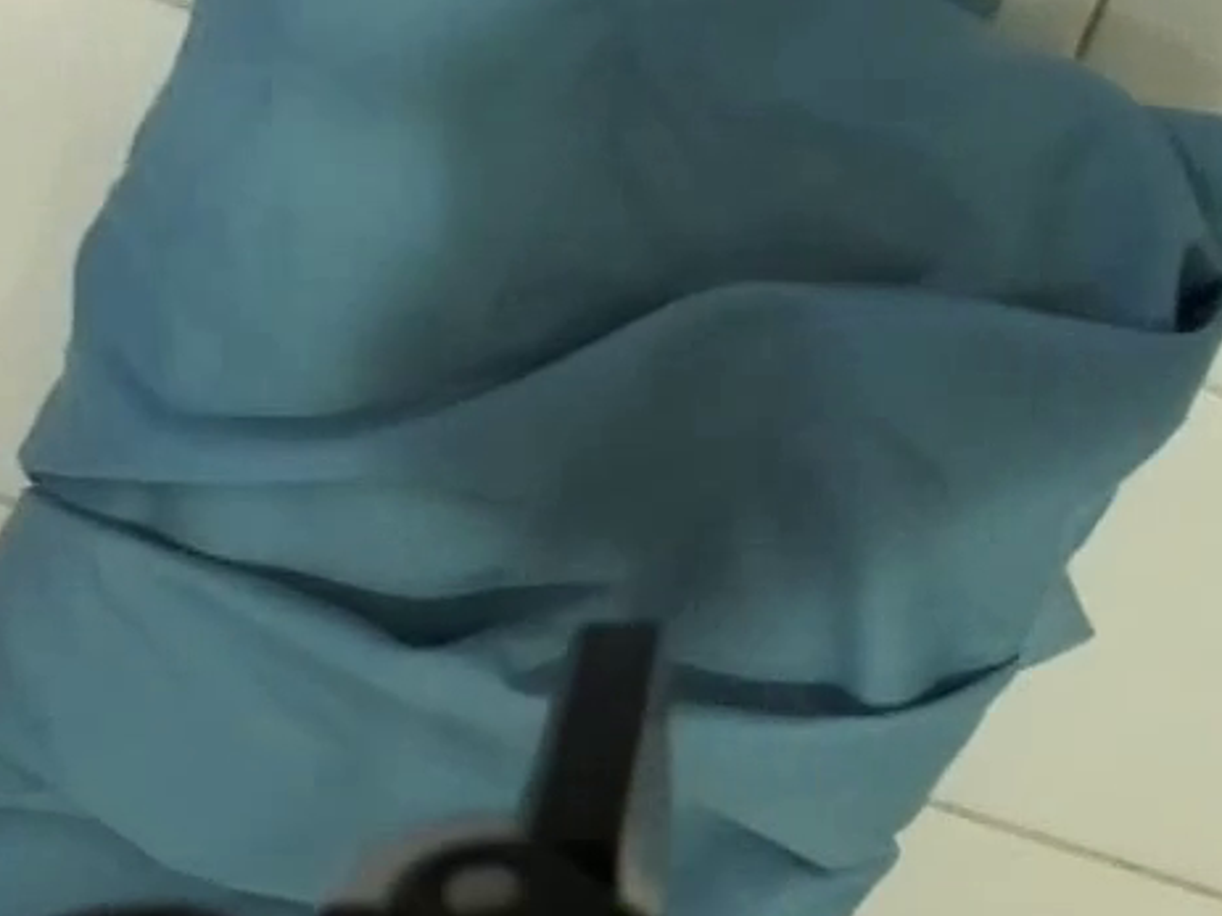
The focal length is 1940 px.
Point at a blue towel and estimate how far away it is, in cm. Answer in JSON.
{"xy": [613, 260], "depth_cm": 32.3}
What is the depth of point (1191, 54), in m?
0.371
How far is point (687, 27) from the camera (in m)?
0.310
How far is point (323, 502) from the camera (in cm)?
33.6
